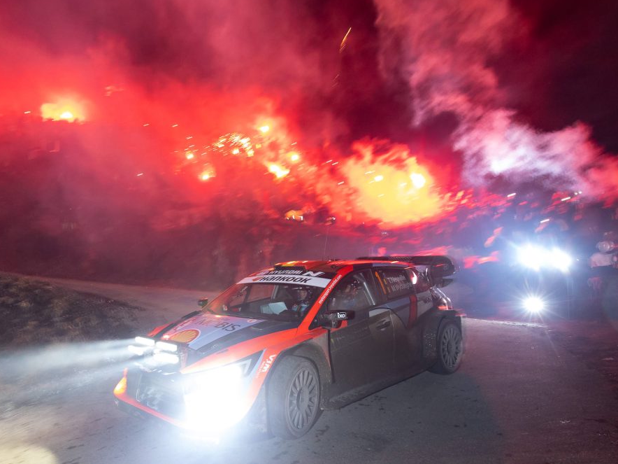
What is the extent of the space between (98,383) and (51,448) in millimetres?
1921

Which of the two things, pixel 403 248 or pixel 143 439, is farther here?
pixel 403 248

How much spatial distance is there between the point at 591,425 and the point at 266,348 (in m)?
2.93

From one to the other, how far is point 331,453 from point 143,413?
5.28ft

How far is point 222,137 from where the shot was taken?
25.5 metres

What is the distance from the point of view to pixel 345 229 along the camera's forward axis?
66.1 feet

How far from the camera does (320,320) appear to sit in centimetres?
417

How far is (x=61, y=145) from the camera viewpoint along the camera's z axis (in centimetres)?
2681

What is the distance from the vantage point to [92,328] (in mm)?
8113

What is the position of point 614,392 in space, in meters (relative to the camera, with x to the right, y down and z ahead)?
(3.20, 1.68, 4.92)

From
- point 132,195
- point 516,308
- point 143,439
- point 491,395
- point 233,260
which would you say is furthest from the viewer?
point 132,195

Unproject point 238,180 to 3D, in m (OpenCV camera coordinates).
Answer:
(-3.68, -2.63, 22.67)

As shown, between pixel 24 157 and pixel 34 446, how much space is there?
27187 mm

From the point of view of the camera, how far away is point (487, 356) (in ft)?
21.4

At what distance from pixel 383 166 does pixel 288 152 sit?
6.19 meters

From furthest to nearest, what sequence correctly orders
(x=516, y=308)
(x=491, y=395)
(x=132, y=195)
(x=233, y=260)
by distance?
(x=132, y=195)
(x=233, y=260)
(x=516, y=308)
(x=491, y=395)

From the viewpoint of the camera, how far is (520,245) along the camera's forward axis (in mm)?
12761

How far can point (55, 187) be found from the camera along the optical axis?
74.4 feet

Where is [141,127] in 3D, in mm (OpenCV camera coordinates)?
(-10614, -6594, 27432)

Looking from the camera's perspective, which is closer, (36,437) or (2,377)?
(36,437)

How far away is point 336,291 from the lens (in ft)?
14.9

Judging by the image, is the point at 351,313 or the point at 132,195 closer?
the point at 351,313

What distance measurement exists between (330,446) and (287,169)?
2092 cm
